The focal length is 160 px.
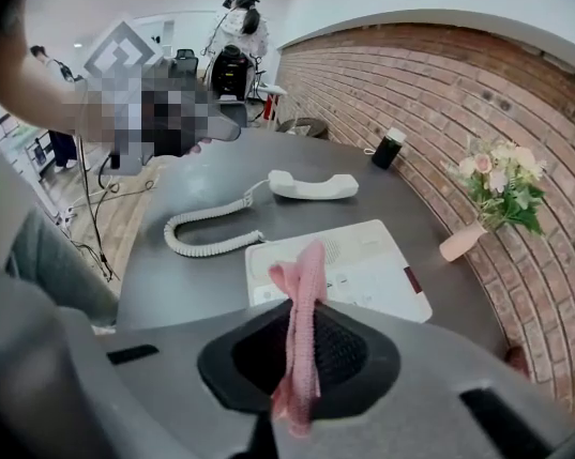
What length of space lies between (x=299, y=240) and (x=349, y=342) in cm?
15.9

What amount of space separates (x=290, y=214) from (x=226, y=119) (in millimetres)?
188

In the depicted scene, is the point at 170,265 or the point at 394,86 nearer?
the point at 170,265

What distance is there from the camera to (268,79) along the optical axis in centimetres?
302.2

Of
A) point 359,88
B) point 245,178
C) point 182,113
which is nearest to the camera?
point 182,113

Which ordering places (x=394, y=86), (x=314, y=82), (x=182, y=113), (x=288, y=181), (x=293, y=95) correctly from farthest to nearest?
(x=293, y=95)
(x=314, y=82)
(x=394, y=86)
(x=288, y=181)
(x=182, y=113)

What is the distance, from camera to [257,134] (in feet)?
1.612

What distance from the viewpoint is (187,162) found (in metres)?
0.335

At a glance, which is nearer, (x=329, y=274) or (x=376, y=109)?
(x=329, y=274)

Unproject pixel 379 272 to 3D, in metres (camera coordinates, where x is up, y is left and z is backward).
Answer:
(-0.056, -0.116, -0.183)

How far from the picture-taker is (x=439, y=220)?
42.6cm

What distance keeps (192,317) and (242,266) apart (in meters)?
0.089

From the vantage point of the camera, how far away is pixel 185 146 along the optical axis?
0.180 meters

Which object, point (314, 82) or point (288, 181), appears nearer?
point (288, 181)

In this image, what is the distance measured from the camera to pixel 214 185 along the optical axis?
1.002 feet

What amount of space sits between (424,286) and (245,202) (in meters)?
0.386

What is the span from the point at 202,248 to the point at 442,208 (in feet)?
2.289

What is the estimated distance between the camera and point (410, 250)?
12.07 inches

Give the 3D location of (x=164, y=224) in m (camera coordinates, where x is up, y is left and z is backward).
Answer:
(0.006, 0.199, -0.230)

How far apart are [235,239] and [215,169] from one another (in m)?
0.201

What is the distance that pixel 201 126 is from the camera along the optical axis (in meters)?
0.151

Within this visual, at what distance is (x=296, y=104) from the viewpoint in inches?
68.74

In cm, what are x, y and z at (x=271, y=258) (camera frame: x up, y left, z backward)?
(-3.7, 2.1, -20.4)
